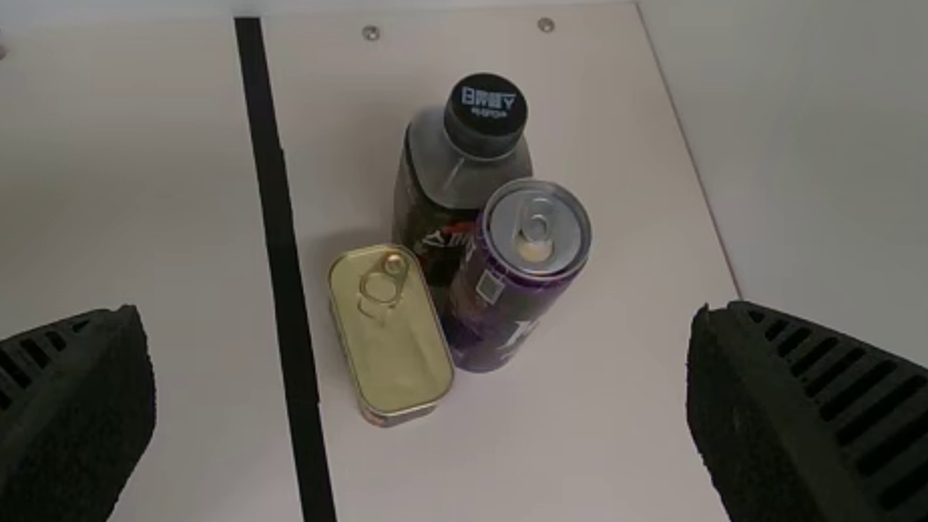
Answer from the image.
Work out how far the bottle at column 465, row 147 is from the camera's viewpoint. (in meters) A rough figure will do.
0.39 meters.
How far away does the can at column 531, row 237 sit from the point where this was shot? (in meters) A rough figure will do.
0.38 meters.
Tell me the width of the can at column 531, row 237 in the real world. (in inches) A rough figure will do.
2 inches.
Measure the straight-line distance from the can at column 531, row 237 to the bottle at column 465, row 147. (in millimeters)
57 millimeters.
